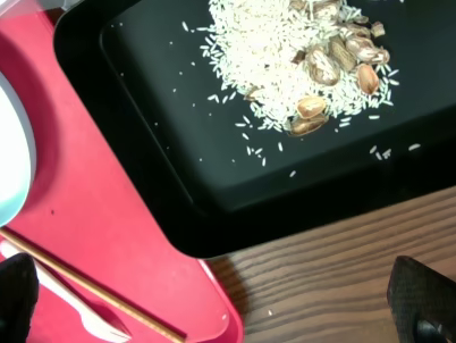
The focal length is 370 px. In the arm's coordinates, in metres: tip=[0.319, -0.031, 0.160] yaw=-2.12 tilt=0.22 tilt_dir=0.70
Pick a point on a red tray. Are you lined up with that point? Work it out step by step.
Red tray: at (85, 219)
Going straight down, the gripper lands at: (264, 104)
Gap right in the picture ≈ -0.151 m
Gap up in the picture ≈ -0.115 m
Picture right, in the arm's axes = (cos(yaw), sin(yaw)) = (cos(-2.12), sin(-2.12)) = (-0.522, -0.853)
Picture up, in the arm's axes = (-sin(yaw), cos(yaw)) = (0.853, -0.522)
Move = gap right × picture right + gap up × picture up = -0.151 × (-0.522, -0.853) + (-0.115) × (0.853, -0.522) = (-0.019, 0.189) m
New position = tip + move = (0.319, -0.031) + (-0.019, 0.189) = (0.300, 0.158) m
Length of the move = √((-0.019)² + 0.189²) = 0.190 m
Lined up (within 0.02 m)? 0.190 ≥ 0.02, so no
